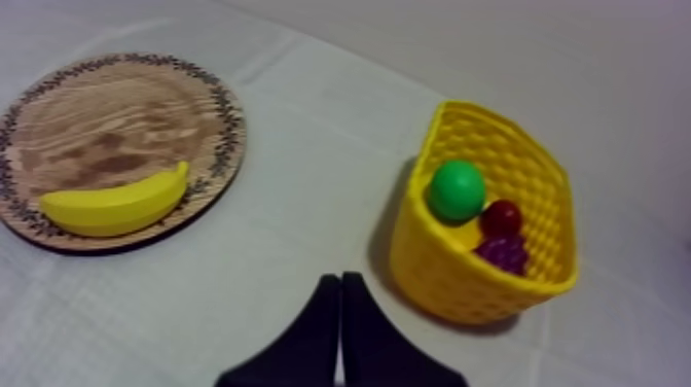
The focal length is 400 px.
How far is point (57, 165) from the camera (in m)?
0.318
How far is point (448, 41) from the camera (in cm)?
57.4
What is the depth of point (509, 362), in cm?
34.6
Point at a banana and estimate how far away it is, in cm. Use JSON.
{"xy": [115, 203], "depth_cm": 27.4}
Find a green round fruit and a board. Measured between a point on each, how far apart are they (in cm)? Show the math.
Green round fruit: pixel (457, 189), depth ≈ 41.1 cm
Board: pixel (113, 113), depth ≈ 38.1 cm
Gap across the image ≈ 38.6 cm
Depth gap = 41.1 - 38.1 = 3.0 cm
Total distance = sqrt(gap across the image^2 + depth gap^2) = sqrt(38.6^2 + 3.0^2) = 38.7 cm
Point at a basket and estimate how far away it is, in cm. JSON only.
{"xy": [483, 273], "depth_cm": 27.5}
